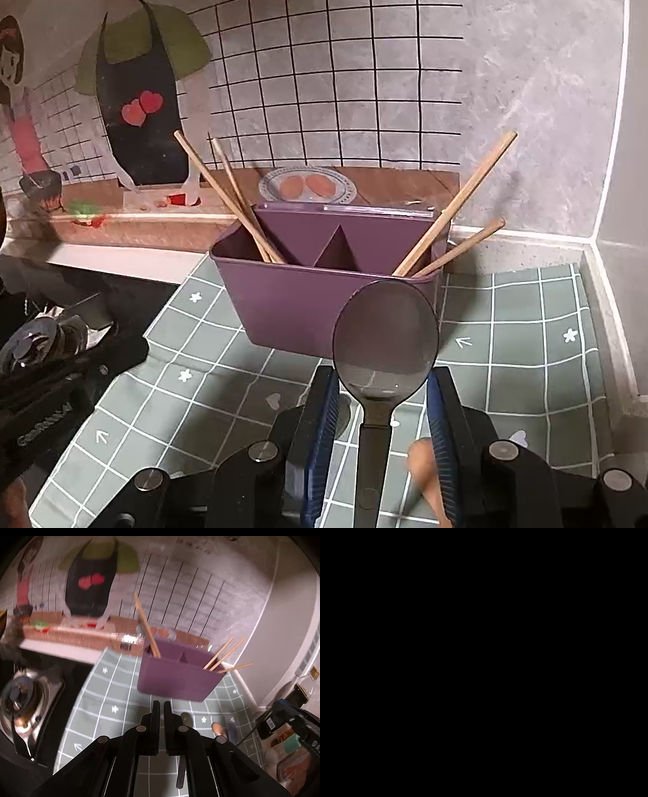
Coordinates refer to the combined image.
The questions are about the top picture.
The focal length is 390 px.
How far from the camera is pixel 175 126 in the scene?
0.436m

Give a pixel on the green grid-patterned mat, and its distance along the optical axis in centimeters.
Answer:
(516, 354), 29.8 centimeters

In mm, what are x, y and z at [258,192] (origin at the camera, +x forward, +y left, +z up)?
(450, 79, 84)

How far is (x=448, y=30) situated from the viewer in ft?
0.900

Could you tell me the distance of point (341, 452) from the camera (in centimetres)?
26.3

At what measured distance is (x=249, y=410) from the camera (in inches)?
12.10

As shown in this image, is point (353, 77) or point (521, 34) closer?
point (521, 34)

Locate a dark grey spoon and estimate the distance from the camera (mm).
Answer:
[379, 354], 116 mm

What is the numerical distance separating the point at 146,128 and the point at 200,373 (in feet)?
1.054

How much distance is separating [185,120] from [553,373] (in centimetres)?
47.0

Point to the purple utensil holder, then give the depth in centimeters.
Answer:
(285, 304), 31.4 centimeters

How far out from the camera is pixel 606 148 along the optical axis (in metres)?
0.274

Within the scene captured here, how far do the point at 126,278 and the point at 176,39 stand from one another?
32.4 cm

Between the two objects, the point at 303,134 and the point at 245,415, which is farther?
the point at 303,134

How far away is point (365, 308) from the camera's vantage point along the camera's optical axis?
120 millimetres

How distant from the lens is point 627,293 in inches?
9.24

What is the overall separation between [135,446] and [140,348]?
0.149 m

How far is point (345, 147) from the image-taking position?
379mm

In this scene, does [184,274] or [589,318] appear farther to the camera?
[184,274]

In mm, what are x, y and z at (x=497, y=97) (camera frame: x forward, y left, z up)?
(293, -147, 149)

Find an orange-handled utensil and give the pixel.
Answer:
(435, 486)
